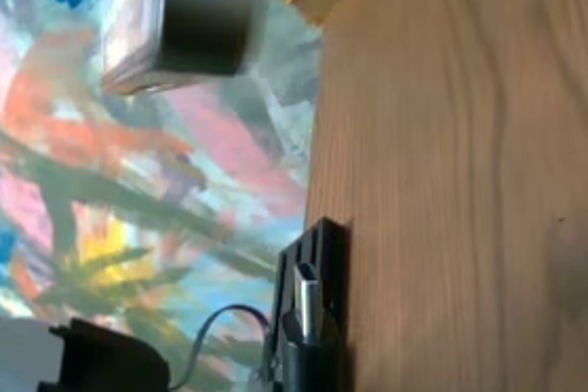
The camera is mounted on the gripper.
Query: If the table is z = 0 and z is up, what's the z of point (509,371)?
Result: Its height is 0.000 m.
